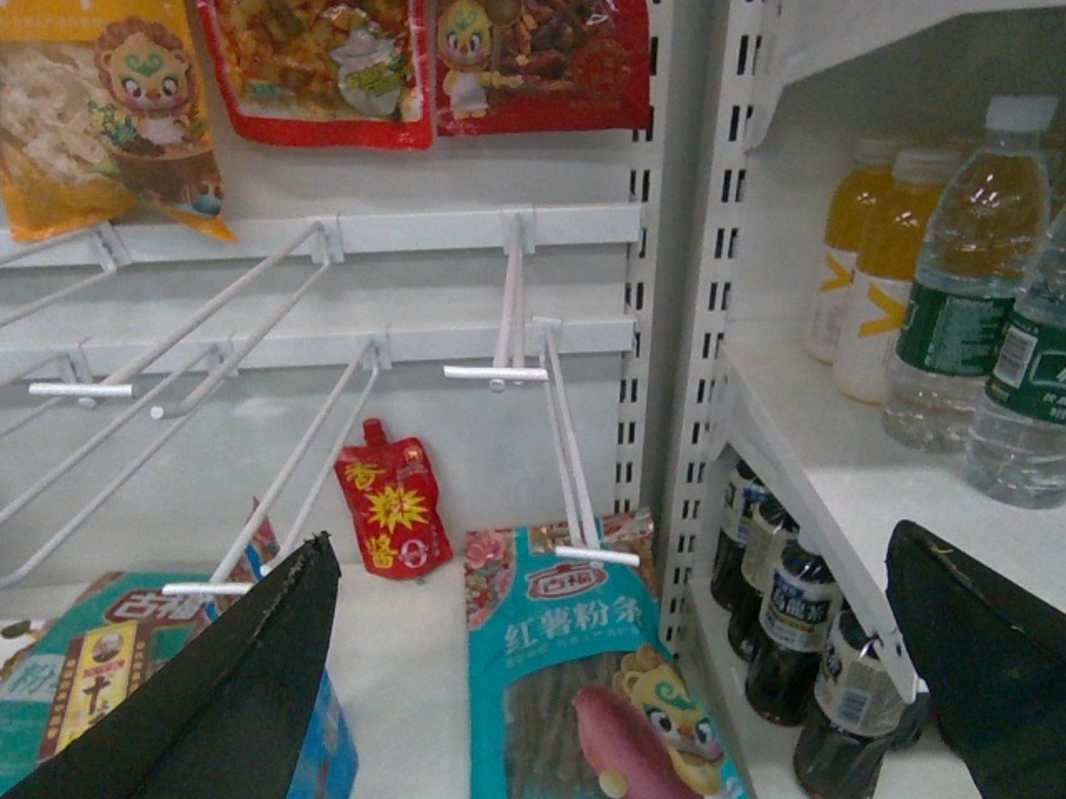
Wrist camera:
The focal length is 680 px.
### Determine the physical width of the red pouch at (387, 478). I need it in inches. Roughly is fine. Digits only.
4

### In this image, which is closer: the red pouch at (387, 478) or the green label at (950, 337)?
green label

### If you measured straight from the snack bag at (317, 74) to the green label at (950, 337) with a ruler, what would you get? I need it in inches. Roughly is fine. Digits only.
18

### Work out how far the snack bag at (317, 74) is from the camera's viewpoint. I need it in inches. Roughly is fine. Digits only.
18

